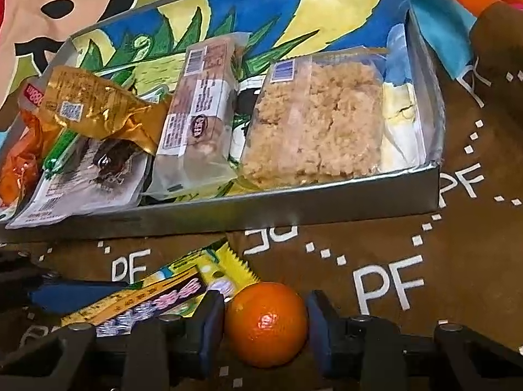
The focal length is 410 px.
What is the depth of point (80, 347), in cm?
7.7
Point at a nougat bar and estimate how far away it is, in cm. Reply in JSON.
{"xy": [195, 121], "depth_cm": 24.5}
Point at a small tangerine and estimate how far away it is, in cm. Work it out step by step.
Pixel: (268, 324)
Endpoints: (266, 281), (266, 368)
Size in the image = 368 − 281 = 87 px
Physical size ≈ 2.8 cm
Depth = focal length × physical size ÷ size in the image = 410 × 2.8 ÷ 87 = 13.2 cm
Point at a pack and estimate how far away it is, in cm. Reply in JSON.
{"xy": [151, 297], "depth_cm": 20.3}
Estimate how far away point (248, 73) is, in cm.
31.0
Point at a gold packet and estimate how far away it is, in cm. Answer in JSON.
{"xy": [96, 104], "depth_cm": 24.2}
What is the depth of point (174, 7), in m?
0.378
